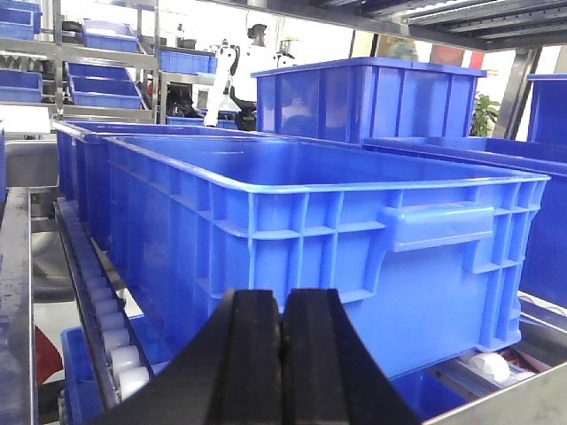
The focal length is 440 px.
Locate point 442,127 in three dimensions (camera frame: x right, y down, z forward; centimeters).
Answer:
(37.9, -14.9, 94.8)

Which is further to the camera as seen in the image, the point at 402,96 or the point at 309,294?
the point at 402,96

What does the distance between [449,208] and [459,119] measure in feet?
2.370

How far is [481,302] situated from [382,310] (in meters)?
0.130

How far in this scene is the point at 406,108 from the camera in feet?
2.915

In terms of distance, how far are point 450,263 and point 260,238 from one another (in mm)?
194

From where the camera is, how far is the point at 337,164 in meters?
0.651

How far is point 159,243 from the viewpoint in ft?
1.314

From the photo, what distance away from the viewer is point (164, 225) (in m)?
0.384

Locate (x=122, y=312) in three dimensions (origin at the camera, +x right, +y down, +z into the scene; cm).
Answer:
(-14.7, 12.0, 45.4)

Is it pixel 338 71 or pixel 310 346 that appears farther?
pixel 338 71

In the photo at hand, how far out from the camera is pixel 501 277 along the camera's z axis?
0.405 metres

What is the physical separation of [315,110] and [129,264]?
1.974 feet

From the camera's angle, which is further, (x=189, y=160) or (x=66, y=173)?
(x=66, y=173)

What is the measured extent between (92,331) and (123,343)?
4.6cm

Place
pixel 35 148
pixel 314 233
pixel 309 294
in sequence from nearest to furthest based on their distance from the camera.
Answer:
pixel 309 294, pixel 314 233, pixel 35 148

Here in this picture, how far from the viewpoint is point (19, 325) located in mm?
374

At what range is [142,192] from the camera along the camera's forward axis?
43.6 cm

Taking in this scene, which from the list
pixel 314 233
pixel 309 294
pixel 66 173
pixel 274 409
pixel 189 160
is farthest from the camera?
pixel 66 173

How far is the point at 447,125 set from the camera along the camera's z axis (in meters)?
0.954

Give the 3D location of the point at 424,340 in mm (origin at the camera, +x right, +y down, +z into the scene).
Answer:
(134, 122, 374)

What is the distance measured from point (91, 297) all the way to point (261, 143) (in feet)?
1.130

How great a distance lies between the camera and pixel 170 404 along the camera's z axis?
71 millimetres
